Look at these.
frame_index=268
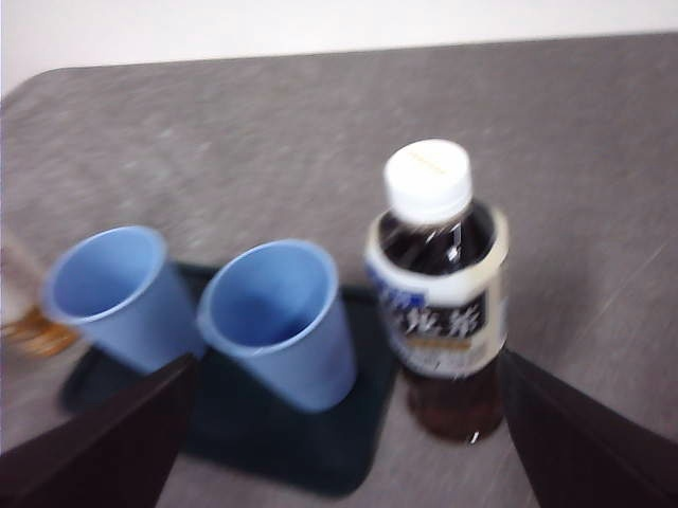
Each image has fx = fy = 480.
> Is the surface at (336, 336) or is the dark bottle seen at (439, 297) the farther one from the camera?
surface at (336, 336)
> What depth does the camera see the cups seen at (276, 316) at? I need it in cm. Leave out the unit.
34.2
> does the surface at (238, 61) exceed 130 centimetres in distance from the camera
no
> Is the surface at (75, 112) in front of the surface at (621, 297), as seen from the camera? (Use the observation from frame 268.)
no
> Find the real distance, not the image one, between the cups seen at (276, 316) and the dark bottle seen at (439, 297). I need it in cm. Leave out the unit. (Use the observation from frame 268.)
17.9
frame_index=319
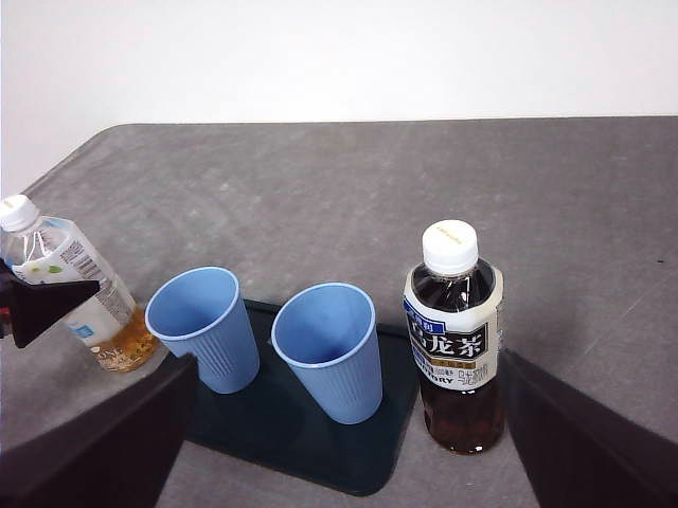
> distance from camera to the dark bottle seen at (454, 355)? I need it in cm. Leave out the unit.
29.1
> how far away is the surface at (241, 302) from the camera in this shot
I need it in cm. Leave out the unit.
42.6
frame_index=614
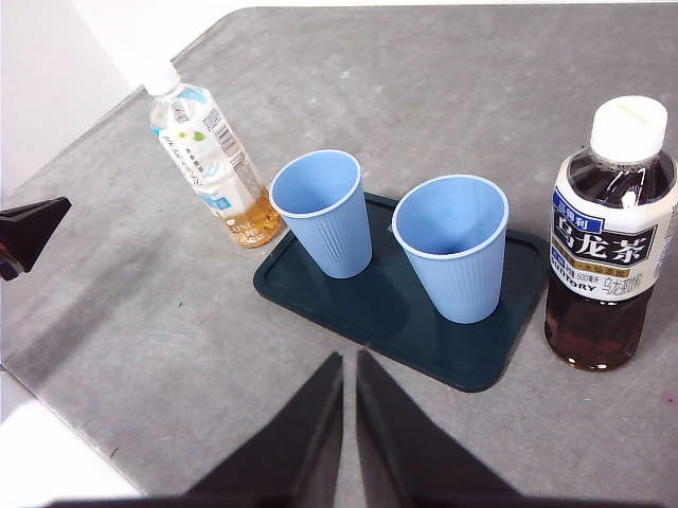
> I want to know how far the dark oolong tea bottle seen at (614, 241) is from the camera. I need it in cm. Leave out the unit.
24.6
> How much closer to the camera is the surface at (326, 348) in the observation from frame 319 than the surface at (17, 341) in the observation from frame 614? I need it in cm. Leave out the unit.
11.7
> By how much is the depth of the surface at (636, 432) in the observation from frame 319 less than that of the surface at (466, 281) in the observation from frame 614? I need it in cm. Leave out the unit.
26.7
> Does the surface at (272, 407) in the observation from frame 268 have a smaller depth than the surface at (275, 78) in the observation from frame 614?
yes
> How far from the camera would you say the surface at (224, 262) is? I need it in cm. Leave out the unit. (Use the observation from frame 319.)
61.0
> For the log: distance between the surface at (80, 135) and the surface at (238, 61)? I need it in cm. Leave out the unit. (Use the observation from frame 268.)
25.0
